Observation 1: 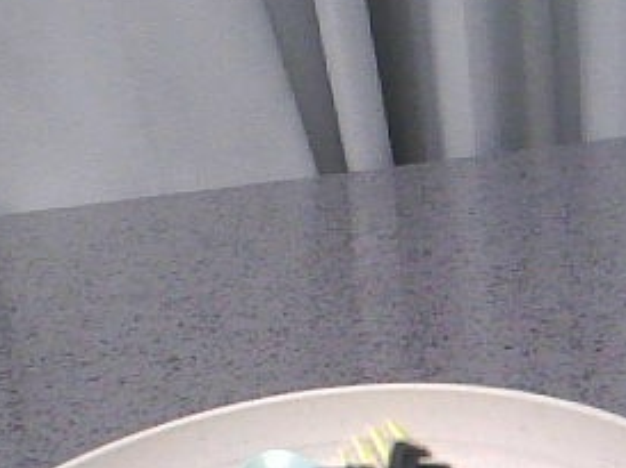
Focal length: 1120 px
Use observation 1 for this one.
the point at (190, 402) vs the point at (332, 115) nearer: The point at (190, 402).
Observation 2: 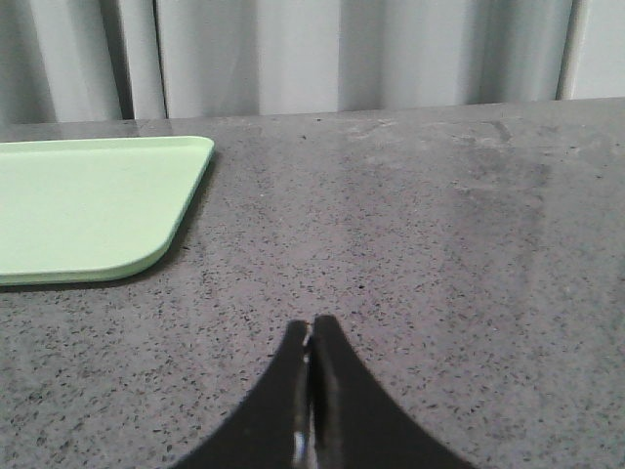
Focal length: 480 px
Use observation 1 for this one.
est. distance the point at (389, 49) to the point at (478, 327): 28.2 cm.
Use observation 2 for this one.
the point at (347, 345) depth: 9.7 cm.
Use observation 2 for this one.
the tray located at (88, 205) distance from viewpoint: 38.9 cm.
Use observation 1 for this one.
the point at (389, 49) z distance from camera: 65.4 cm.
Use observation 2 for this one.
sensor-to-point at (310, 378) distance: 8.7 cm.
